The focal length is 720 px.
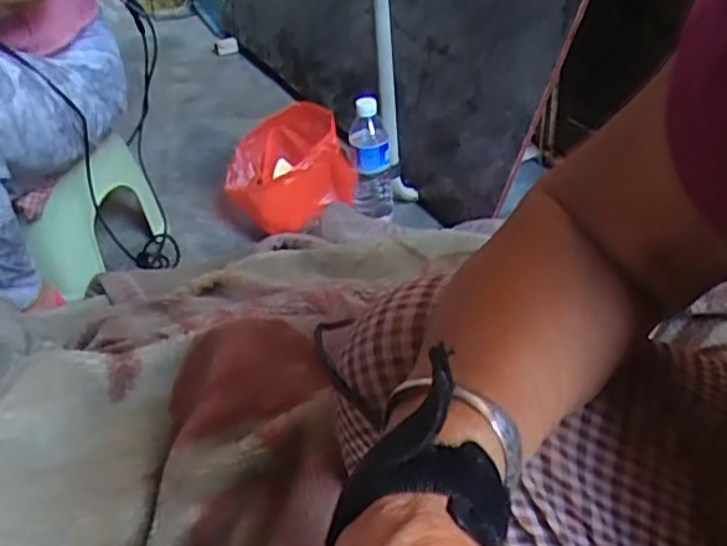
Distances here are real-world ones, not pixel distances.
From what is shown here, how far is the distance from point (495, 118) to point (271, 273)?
485 millimetres

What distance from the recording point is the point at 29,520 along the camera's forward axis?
51.9 cm

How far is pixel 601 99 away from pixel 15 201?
1.063 meters

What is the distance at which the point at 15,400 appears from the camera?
53.7 centimetres

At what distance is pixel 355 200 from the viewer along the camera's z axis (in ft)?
3.997

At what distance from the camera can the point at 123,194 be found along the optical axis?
113.3 centimetres

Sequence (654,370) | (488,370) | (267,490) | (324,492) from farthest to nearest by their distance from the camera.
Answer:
(267,490), (324,492), (654,370), (488,370)

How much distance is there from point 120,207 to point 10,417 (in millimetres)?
661

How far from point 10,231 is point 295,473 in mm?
526

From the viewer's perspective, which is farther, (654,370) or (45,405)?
(45,405)

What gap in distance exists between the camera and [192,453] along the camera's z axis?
52.8 cm

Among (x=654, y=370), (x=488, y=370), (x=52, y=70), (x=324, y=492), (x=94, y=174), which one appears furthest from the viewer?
(x=94, y=174)

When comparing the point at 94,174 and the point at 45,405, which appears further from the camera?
the point at 94,174

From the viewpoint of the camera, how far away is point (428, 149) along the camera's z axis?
1330 mm

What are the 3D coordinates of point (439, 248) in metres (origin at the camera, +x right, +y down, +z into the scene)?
(0.102, -0.032, 0.959)

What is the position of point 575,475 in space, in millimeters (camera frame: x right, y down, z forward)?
(104, 99, 351)

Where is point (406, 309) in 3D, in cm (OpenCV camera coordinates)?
(2.2, 1.9, 37.4)

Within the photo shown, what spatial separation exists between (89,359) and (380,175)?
2.470 ft

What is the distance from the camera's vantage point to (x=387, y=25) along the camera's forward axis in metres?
1.145

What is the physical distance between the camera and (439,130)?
4.341 ft

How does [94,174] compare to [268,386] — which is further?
[94,174]

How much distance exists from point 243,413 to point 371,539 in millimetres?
368

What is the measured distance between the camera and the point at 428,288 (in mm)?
379
